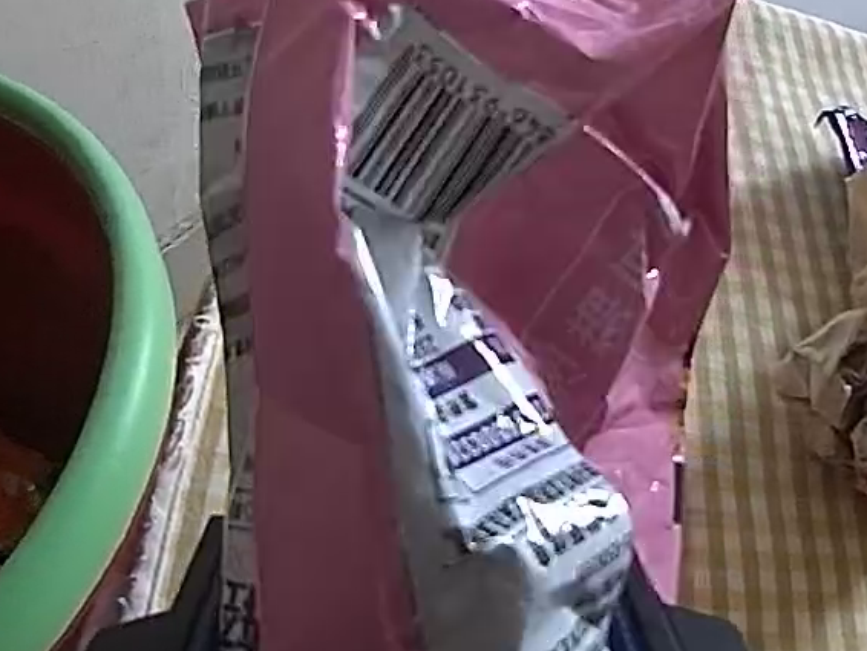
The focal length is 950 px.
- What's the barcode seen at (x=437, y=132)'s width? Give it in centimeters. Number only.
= 1.6
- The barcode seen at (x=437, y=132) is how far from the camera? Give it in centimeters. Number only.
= 9.6
